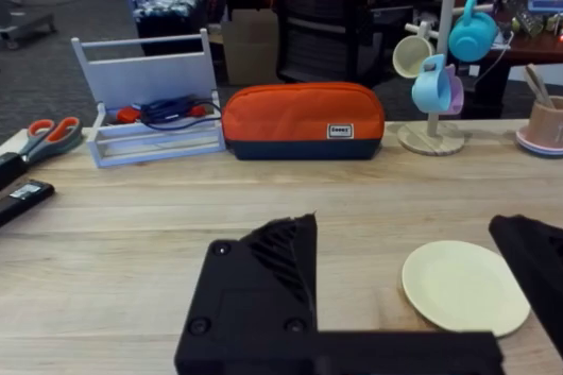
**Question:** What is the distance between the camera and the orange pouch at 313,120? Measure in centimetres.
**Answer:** 54.0

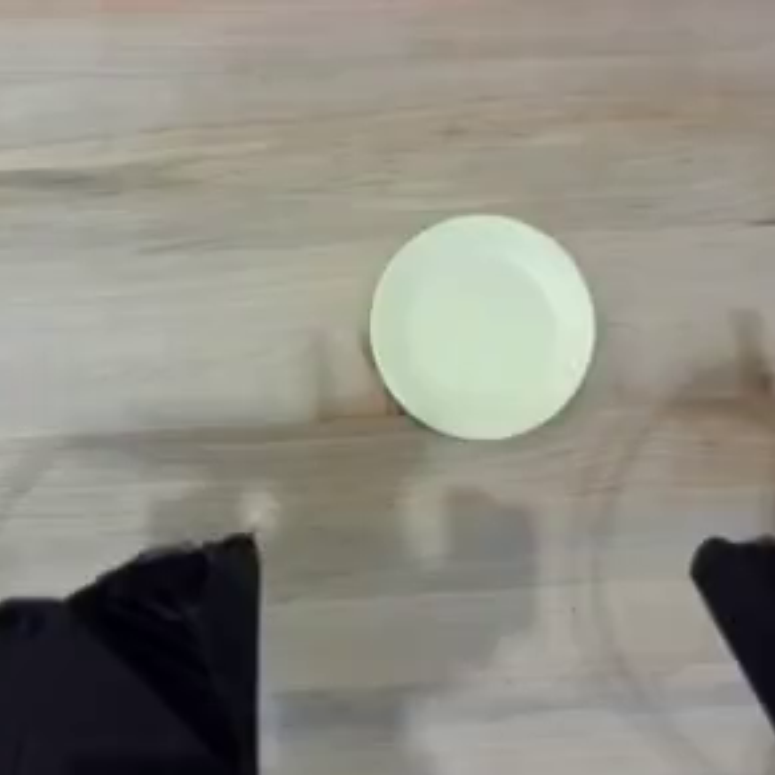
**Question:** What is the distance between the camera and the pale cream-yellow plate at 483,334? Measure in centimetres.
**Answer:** 49.6

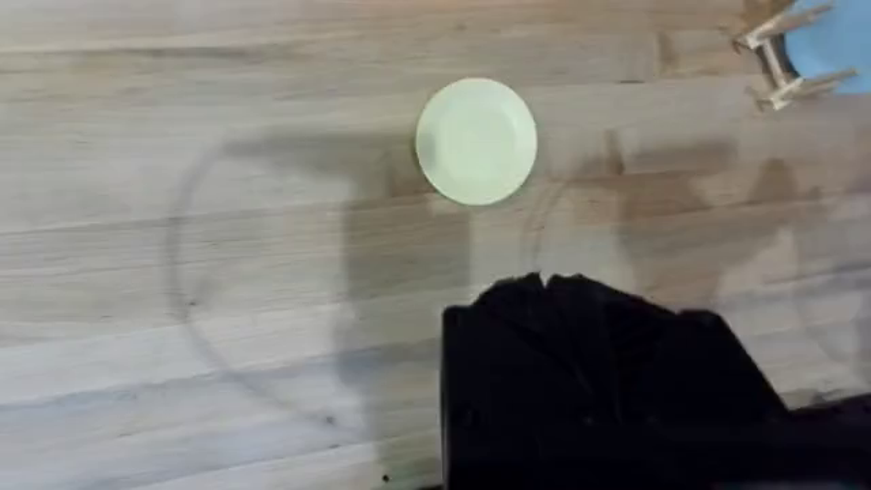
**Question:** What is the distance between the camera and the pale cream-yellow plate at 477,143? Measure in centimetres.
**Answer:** 45.8

